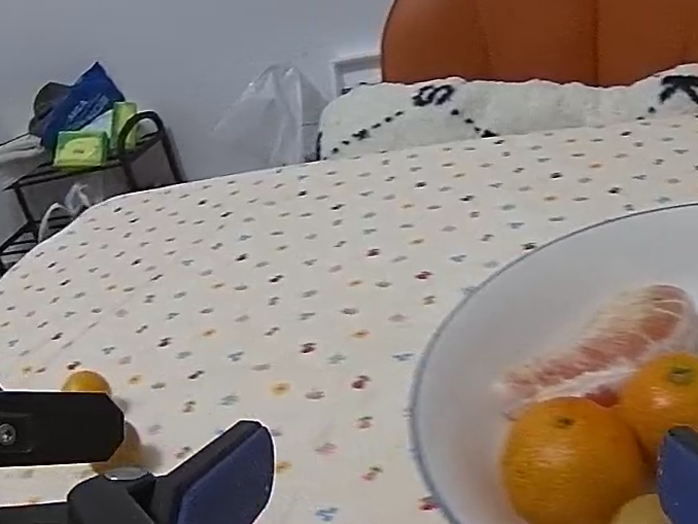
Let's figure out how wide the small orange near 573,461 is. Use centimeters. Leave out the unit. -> 4
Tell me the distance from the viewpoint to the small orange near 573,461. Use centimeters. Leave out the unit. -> 21
